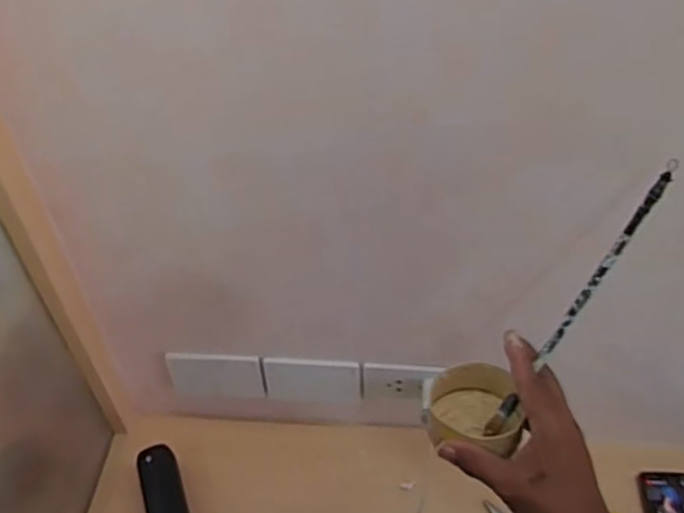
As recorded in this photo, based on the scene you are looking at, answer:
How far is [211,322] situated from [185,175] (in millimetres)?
205

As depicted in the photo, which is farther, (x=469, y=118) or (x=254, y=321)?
(x=254, y=321)

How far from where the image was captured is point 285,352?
848mm

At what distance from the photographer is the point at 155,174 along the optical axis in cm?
69.9

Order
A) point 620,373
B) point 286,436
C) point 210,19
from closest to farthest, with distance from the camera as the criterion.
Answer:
point 210,19
point 620,373
point 286,436

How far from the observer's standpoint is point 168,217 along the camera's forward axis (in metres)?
0.731

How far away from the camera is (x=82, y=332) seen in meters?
0.799

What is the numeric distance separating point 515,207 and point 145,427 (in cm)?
56.4

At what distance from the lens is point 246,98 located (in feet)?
2.132

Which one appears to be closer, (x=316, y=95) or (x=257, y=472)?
(x=316, y=95)

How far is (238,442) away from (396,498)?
0.211 m

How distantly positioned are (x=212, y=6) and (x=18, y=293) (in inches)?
15.47

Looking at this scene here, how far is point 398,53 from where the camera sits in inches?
24.03

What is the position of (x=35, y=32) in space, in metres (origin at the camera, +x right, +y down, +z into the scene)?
(-0.258, -0.188, 0.583)

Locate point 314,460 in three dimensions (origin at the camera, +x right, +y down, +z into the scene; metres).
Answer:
(-0.035, 0.257, 0.874)

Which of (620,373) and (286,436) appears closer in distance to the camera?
(620,373)

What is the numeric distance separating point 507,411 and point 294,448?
37.3 centimetres

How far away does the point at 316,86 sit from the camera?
63.6 centimetres

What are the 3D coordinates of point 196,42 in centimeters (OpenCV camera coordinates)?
(-12.9, -18.9, 61.4)

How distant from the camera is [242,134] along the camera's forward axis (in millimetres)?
677

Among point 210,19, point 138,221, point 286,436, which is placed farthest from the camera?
point 286,436

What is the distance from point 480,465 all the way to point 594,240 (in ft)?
0.796

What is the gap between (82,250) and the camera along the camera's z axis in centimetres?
74.1
